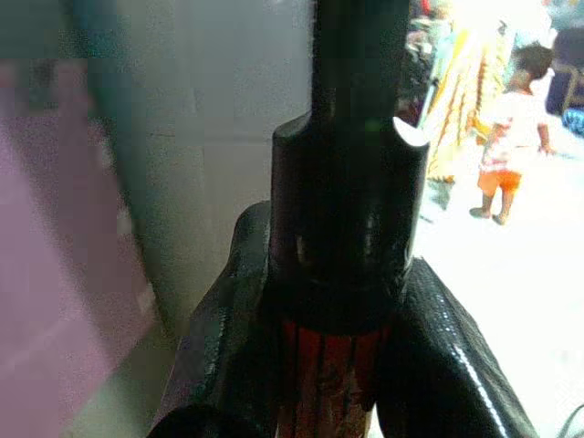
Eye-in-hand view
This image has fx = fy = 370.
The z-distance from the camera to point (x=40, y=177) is 43.1 cm.
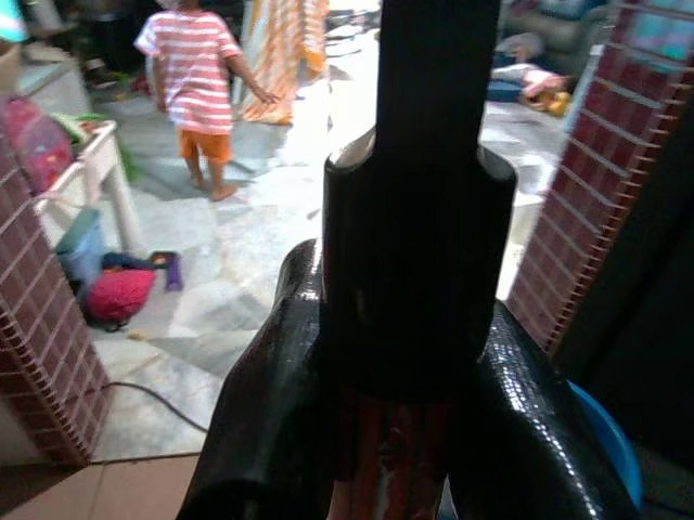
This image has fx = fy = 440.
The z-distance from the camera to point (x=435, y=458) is 6.8 cm.
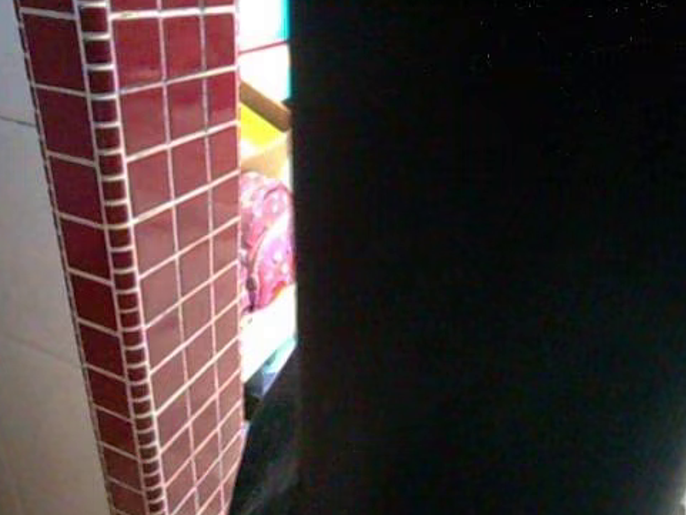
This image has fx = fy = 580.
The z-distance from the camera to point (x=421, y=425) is 7.3 cm.
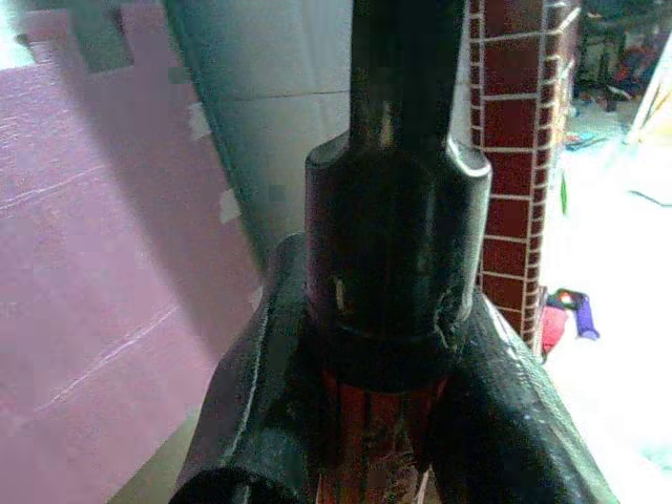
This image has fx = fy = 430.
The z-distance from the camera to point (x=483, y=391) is 5.8 cm.
